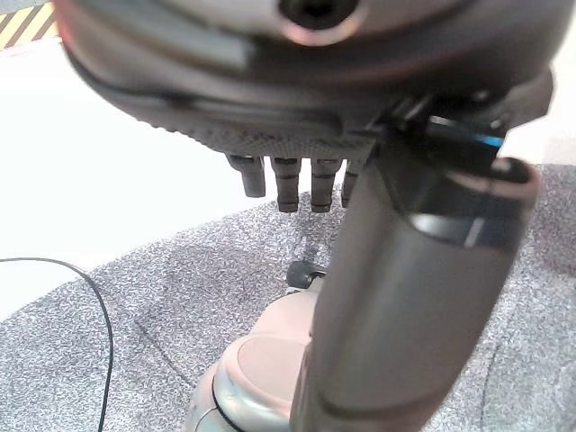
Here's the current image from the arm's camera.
Say which is nearer to the lens: the spot at pixel [200, 288] or the spot at pixel [250, 351]. The spot at pixel [250, 351].
How far is the spot at pixel [554, 129] from where the picture was taken? In inches, please. 20.0 inches.
Distance of the spot at pixel [200, 288] relative to the spot at pixel [554, 129]? In inches, please. 28.9 inches.
Does the spot at pixel [135, 157] lie farther from the camera than the spot at pixel [327, 382]? (Y/N) Y.
Depth of the spot at pixel [535, 330] from the viewer? In inches, please. 19.2 inches.
For this image, determine the depth of the spot at pixel [471, 188]. In inches, please. 2.3 inches.
What's the as-the-crow-flies distance from the spot at pixel [471, 188] to the spot at pixel [250, 351]? In inches, please. 5.9 inches.
